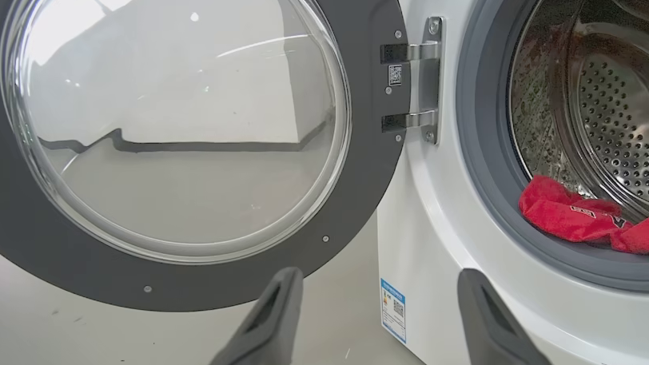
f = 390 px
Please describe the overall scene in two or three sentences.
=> A white front-loading washing machine stands with its grey-rimmed door swung open to the left. A red fabric item lies at the opening of the metal drum, and a blue and white label is attached to the front of the machine. Two dark gripper fingers are visible at the bottom of the image.
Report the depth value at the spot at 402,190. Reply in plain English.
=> It's roughly 20.7in from the lens.
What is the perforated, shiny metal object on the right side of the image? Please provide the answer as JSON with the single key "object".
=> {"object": "washing machine drum"}
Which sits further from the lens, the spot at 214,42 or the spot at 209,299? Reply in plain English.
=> Probably the spot at 209,299.
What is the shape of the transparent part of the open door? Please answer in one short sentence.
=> The transparent part of the door is round.
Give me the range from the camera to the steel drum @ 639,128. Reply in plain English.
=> Roughly 21.8in.
